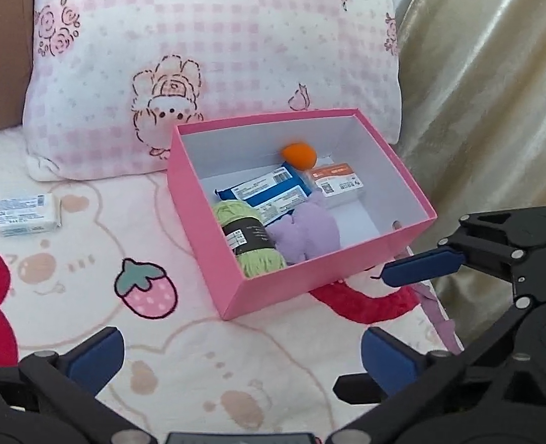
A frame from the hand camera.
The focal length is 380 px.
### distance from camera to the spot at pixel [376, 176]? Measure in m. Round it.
Approximately 0.55 m.

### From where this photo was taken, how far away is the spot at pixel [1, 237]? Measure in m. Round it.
Approximately 0.37 m.

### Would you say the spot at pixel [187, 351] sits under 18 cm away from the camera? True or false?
False.

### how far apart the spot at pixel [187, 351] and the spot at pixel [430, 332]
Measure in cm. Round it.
Approximately 34 cm.

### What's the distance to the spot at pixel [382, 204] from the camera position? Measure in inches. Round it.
Approximately 22 in.

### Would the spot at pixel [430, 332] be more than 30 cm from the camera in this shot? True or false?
True.

